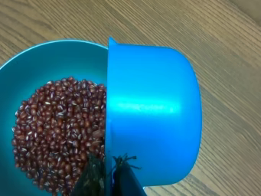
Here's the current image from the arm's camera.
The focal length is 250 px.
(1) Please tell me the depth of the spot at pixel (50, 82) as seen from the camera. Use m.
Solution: 0.278 m
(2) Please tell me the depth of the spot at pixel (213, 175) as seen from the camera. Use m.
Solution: 0.335 m
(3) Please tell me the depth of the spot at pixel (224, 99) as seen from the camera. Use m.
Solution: 0.367 m
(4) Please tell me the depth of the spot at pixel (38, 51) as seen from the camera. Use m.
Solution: 0.236 m
